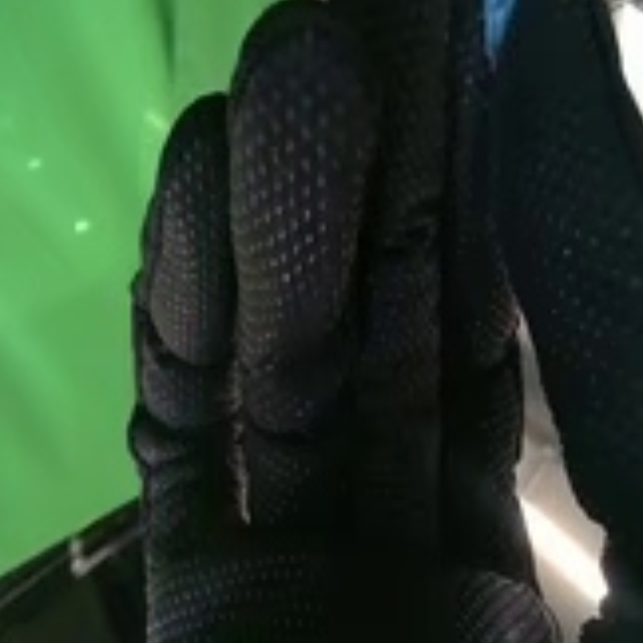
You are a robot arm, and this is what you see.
Q1. camera to point (164, 33) distance pls
Answer in mm. No need to be exact. Just the number.
A1. 1150

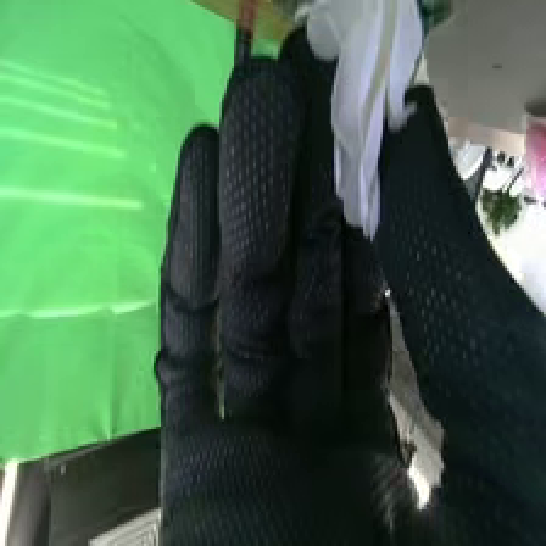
Q2. camera to point (20, 491) distance pls
Answer in mm. No need to be exact. Just the number.
A2. 1904

